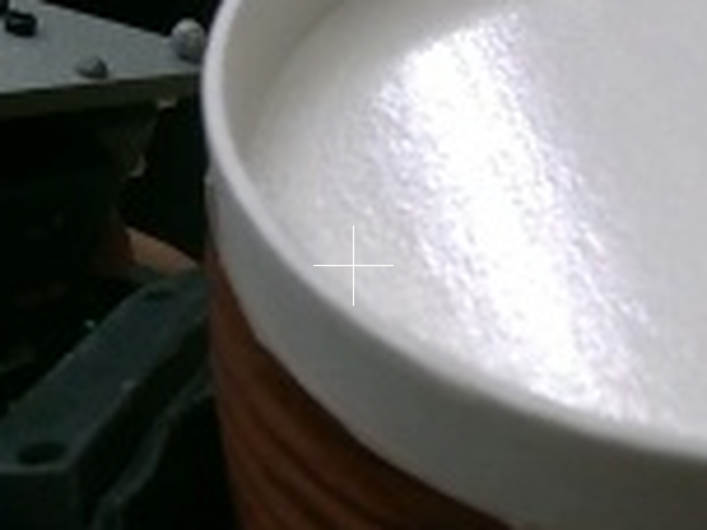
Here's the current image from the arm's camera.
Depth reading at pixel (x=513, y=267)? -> 6.3 centimeters
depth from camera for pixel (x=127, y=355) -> 8.0 centimeters
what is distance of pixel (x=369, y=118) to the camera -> 7.4 centimeters
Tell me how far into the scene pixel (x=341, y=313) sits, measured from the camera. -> 5.4 centimeters
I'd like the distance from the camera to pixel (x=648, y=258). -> 6.3 centimeters
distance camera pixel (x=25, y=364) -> 17.3 centimeters
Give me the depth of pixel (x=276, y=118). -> 7.4 centimeters
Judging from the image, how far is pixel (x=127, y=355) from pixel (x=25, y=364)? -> 9.9 centimeters
